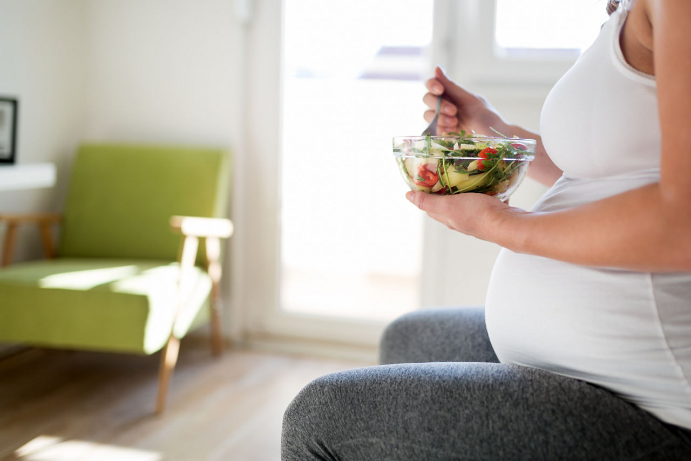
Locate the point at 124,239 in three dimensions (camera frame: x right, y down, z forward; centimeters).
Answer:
(-89, 4, 257)

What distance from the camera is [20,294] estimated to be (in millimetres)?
1982

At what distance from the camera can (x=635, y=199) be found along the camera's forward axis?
24.1 inches

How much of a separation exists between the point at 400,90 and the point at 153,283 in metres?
1.20

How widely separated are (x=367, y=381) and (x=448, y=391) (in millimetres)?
95

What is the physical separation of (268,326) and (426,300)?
2.38ft

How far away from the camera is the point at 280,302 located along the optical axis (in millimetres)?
2775

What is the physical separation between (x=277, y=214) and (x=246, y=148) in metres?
0.30

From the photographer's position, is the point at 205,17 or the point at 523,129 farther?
the point at 205,17

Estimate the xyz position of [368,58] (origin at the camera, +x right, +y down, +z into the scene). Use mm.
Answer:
(93, -685, 2535)

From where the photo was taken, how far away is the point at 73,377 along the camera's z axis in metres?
2.34

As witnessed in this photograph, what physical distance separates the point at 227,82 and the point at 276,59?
23 cm

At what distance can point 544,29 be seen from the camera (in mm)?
2248

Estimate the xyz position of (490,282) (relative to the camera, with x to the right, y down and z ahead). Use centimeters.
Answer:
(20, 7, 88)

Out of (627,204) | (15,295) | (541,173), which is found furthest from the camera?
(15,295)

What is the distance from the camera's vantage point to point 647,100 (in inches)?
26.1

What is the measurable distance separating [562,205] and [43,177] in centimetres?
159

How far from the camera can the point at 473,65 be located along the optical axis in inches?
92.6

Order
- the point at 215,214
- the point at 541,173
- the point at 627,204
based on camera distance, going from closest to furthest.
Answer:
the point at 627,204 < the point at 541,173 < the point at 215,214

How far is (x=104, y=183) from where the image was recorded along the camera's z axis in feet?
8.58

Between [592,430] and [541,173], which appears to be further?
[541,173]

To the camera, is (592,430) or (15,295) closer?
(592,430)

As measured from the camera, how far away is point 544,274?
745 millimetres
